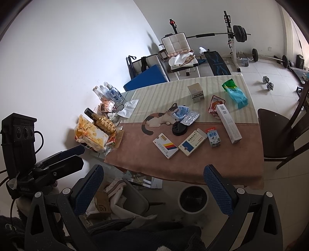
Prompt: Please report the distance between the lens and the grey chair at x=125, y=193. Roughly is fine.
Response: It's roughly 89 cm from the lens.

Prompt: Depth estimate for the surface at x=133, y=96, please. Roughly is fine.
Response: I'd estimate 102 cm.

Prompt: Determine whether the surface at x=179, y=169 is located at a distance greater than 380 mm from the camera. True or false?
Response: true

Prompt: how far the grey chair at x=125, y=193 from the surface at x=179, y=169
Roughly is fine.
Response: The distance is about 62 cm.

